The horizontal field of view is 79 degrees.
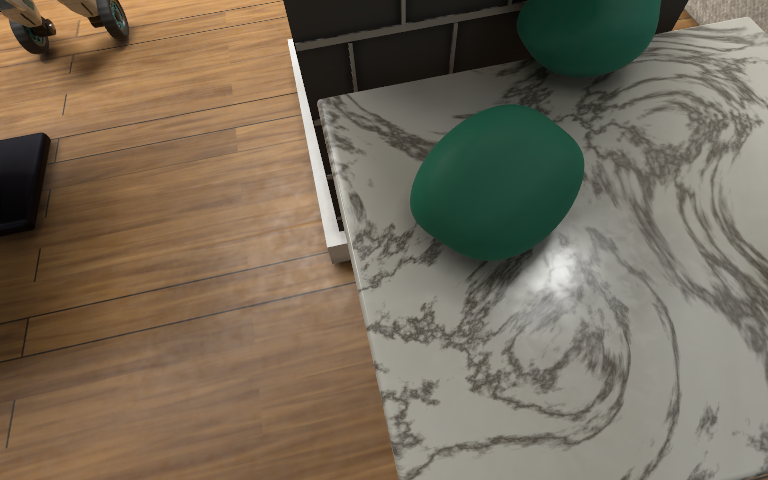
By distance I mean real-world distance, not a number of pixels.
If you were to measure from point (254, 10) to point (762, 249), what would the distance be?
2.41 meters

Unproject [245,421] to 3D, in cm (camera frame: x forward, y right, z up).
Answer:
(139.1, -41.5, -54.4)

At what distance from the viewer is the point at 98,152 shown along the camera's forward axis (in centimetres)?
195.4

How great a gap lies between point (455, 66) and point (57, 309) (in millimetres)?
1534

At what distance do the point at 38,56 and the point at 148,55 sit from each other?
55.8cm

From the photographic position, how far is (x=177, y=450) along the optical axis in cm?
135.8

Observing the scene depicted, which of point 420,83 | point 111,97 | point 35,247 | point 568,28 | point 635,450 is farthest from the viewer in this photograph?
point 111,97

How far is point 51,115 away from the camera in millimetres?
2076

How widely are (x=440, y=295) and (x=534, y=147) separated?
0.855ft

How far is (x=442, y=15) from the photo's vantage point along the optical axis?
3.129 feet

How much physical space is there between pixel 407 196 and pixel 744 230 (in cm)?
55.8

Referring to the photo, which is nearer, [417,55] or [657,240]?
[657,240]

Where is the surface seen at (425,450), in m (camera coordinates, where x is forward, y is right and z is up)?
(0.619, 0.055, -0.280)

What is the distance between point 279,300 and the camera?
158.2 cm

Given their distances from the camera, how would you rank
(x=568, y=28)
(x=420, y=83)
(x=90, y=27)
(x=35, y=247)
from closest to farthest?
(x=568, y=28) → (x=420, y=83) → (x=35, y=247) → (x=90, y=27)

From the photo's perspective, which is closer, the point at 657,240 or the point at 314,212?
the point at 657,240

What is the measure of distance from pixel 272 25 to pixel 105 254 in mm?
1373

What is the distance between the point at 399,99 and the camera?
3.104 feet

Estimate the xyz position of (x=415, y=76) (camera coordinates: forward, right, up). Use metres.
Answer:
(1.074, 0.073, 0.378)

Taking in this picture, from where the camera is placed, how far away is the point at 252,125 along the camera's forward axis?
1.99m

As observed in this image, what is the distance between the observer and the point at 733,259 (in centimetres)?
73.8

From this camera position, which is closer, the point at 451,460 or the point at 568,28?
the point at 451,460

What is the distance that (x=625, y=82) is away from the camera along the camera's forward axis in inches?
37.14
